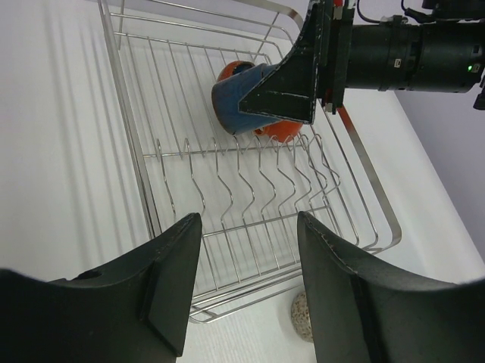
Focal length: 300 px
[request] Sorting by position in the frame with the lowest in the image listed first, which of the speckled cup at (300, 314) or the dark blue cup at (229, 91) comes first?
[reply] the speckled cup
[request] Coming at the speckled cup at (300, 314) from the side nearest the gripper: is that from the right or left in the image?
[reply] left
